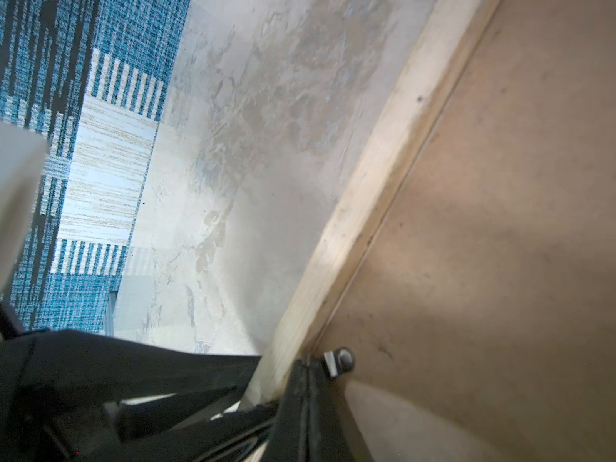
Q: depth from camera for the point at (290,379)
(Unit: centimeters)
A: 8.2 centimeters
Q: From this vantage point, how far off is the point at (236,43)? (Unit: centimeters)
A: 23.3 centimeters
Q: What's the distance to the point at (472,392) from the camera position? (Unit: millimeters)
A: 68 millimeters
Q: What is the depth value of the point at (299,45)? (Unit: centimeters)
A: 15.8 centimeters
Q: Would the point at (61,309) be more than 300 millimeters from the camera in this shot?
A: Yes
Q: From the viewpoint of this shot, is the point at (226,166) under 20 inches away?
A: Yes
